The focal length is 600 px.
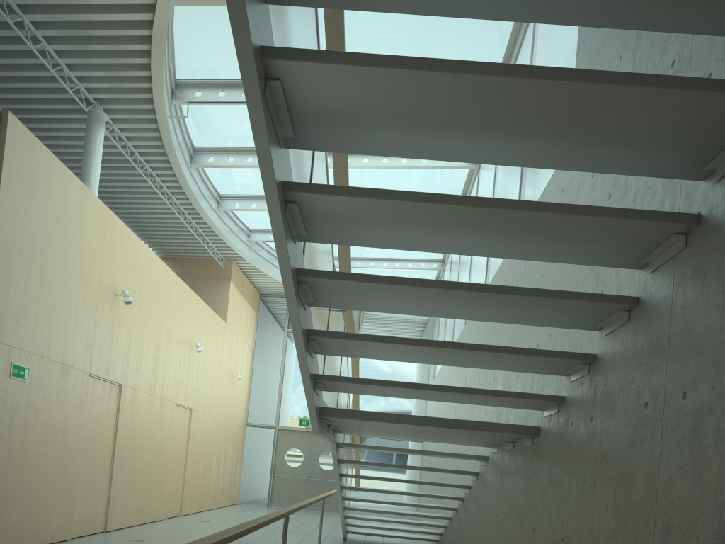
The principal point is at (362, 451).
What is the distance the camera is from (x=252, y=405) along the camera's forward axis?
16091mm

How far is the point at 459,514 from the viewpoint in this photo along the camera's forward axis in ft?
24.9

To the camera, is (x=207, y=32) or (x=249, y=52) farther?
(x=207, y=32)

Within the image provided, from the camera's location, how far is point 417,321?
16059 millimetres

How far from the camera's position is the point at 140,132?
26.1 feet

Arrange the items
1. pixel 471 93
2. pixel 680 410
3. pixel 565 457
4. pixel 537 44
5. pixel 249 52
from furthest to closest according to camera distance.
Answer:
pixel 537 44 → pixel 565 457 → pixel 680 410 → pixel 471 93 → pixel 249 52

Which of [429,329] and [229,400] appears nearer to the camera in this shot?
[229,400]

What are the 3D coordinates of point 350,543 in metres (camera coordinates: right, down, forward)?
(-0.20, 1.46, 9.58)

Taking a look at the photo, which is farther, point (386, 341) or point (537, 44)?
point (537, 44)

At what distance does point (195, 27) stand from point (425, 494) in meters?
5.87

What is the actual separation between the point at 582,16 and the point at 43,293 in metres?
6.03

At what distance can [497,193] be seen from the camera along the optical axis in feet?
23.6

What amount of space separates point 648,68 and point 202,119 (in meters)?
7.34

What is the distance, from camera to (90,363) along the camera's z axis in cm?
734

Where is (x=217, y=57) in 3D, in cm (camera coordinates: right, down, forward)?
(-171, -467, 711)

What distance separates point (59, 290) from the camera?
21.4ft

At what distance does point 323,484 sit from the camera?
52.6 ft

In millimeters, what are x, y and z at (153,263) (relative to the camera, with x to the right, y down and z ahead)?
(-3114, -2801, 8952)

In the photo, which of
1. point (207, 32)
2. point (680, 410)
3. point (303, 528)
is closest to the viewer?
point (680, 410)

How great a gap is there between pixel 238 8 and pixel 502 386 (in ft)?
14.4

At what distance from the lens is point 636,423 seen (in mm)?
2537

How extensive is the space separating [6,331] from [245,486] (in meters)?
10.5

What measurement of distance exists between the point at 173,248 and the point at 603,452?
11.9 m
